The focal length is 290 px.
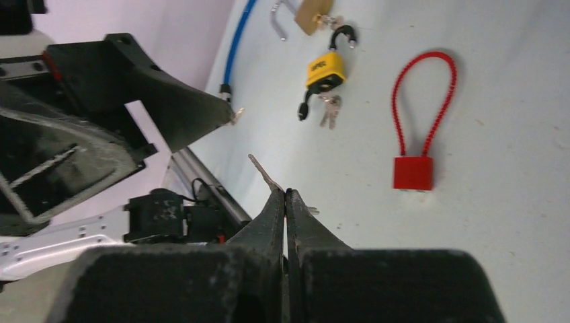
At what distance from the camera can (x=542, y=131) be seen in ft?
0.702

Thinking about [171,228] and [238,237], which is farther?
[171,228]

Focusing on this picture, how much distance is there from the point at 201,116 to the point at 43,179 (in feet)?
0.321

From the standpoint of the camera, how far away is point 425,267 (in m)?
0.033

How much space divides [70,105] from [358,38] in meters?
0.306

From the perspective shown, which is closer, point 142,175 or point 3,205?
point 3,205

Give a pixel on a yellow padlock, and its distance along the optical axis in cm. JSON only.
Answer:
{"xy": [324, 69], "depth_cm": 35.2}

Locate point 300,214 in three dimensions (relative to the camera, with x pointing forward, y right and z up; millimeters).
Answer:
(105, 5, -19)

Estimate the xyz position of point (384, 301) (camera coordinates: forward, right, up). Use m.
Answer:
(0.031, 0.010, -0.015)

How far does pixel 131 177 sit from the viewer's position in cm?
71.4

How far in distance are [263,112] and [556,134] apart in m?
0.363

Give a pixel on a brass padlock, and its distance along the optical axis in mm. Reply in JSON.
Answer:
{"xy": [312, 13], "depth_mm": 401}

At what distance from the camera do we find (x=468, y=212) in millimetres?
242

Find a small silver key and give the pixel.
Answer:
(261, 170)

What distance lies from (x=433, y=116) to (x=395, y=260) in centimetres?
27.8

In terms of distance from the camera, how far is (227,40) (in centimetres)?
61.0

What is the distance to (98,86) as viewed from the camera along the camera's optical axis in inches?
8.16

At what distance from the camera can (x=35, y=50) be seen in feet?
0.638

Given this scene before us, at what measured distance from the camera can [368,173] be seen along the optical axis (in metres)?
0.318
